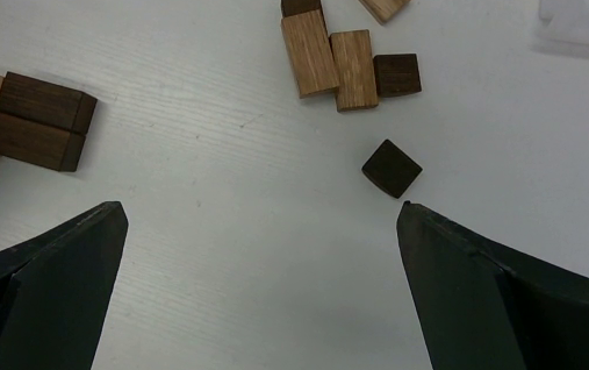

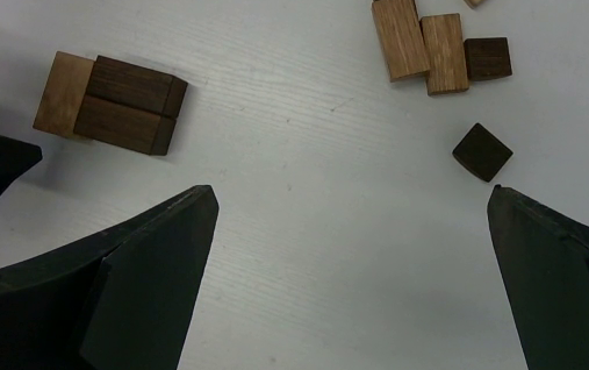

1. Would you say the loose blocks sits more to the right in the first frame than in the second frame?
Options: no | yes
no
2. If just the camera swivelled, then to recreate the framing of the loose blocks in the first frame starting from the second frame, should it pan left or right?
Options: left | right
right
